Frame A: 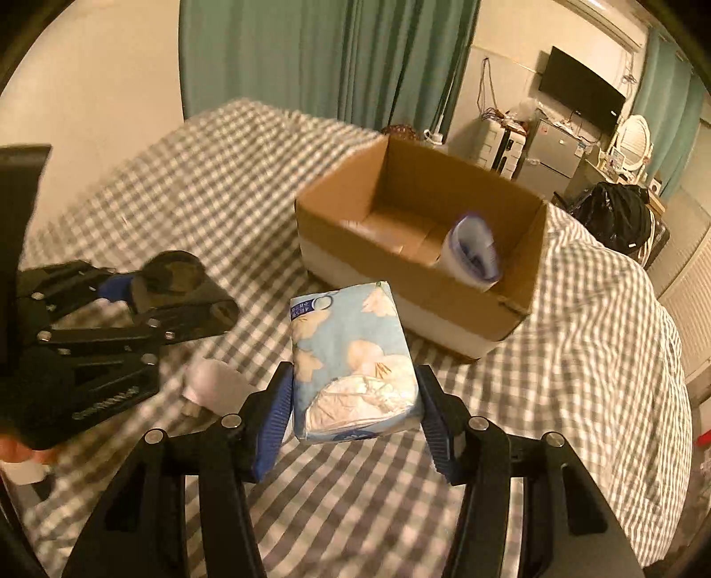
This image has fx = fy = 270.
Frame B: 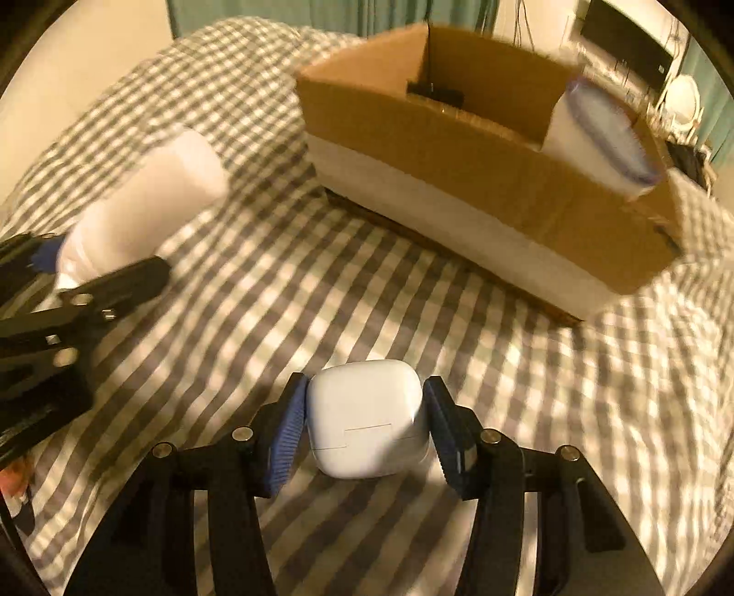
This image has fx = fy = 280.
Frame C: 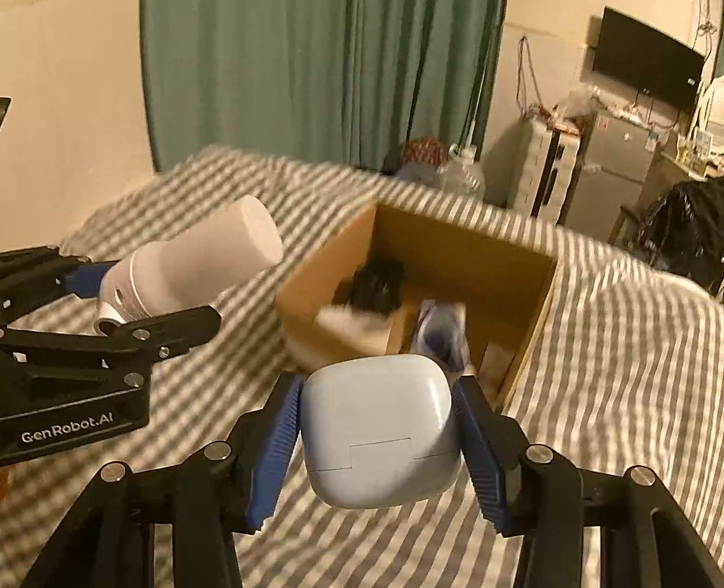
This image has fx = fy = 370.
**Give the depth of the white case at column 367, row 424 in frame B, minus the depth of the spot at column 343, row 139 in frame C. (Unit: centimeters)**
-213.5

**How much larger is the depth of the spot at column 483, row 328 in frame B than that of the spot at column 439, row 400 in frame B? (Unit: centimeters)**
6.3

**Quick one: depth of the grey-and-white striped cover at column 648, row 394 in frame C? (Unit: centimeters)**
29.0

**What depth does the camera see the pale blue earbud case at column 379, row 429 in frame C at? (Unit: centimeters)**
9.5

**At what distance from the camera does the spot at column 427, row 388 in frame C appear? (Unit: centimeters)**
10.0

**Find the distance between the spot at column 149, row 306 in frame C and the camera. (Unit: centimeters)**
13.5

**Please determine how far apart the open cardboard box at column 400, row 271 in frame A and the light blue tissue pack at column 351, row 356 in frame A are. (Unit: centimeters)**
11.5

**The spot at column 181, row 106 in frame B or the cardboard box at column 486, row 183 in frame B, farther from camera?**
spot at column 181, row 106 in frame B

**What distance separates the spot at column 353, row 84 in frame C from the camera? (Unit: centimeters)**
198.4

